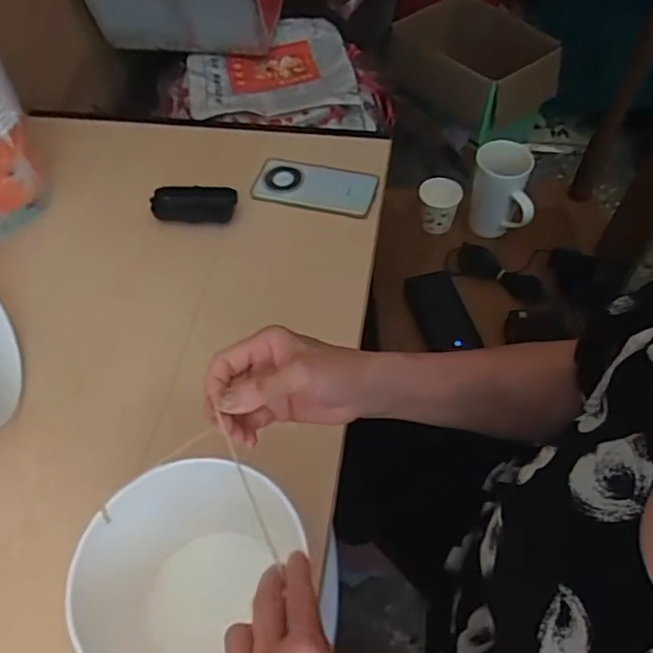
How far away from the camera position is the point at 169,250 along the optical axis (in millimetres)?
927

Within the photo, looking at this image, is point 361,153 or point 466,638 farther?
point 361,153

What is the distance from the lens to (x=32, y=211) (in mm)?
822

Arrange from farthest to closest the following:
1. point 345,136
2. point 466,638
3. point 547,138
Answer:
1. point 547,138
2. point 345,136
3. point 466,638

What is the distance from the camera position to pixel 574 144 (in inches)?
85.20

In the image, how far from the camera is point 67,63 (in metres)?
1.260

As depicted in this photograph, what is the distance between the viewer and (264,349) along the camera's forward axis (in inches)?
18.67

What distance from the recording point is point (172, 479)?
468 millimetres

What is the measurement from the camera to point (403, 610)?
1.147 m

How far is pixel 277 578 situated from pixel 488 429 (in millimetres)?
218

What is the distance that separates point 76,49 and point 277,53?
0.423 m

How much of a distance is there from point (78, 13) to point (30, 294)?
69.1 centimetres

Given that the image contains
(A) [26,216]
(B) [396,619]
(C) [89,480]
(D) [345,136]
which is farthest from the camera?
(B) [396,619]

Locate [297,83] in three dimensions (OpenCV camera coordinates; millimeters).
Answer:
(-64, -536, 1343)

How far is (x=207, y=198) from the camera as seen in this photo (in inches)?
32.54

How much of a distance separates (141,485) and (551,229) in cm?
94.9

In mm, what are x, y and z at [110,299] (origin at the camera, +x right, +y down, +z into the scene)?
(-329, -42, 922)

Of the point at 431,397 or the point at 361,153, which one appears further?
the point at 361,153

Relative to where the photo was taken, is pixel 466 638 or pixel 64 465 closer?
pixel 466 638

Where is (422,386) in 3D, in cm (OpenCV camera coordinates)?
(7.8, 4.9, 49.3)

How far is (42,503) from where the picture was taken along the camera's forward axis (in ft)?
1.958

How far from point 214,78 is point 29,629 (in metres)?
1.125

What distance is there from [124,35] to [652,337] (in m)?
1.299
